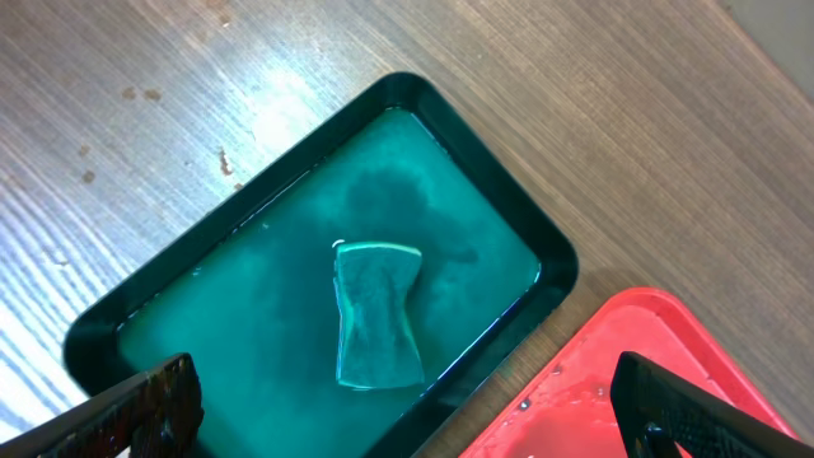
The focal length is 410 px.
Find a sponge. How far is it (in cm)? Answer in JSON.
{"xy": [377, 266], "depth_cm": 26.2}
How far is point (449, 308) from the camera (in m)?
0.295
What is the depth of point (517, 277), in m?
0.306
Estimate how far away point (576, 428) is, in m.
0.299
